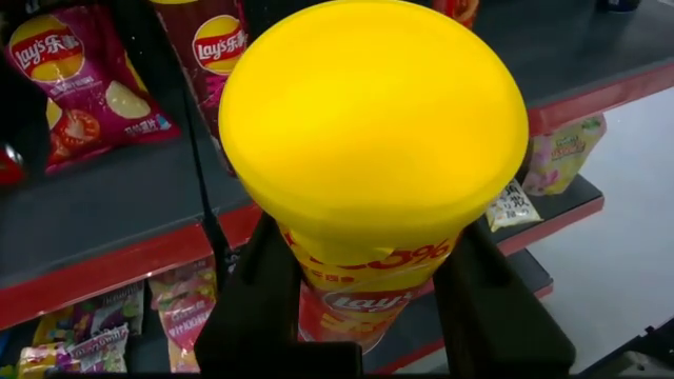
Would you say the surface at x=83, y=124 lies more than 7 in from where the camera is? Yes
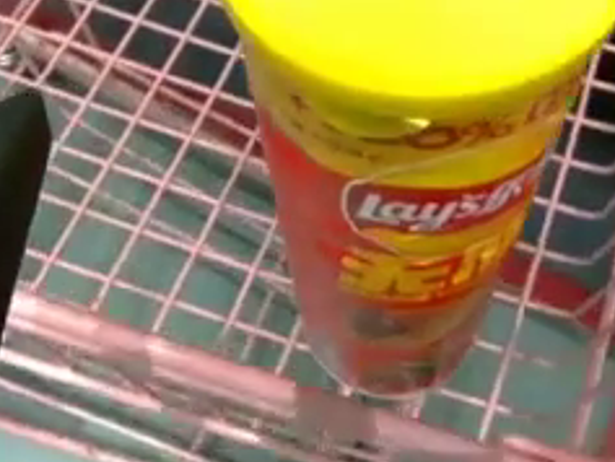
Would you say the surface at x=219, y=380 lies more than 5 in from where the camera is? Yes
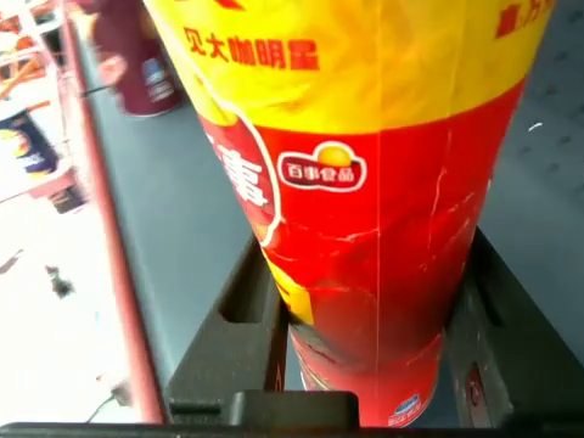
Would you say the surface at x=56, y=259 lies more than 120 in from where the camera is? No
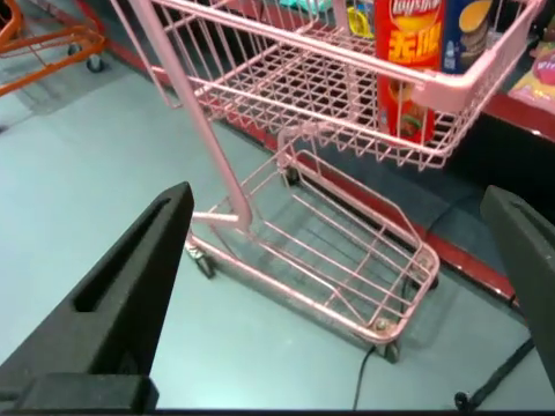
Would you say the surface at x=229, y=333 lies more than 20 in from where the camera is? Yes
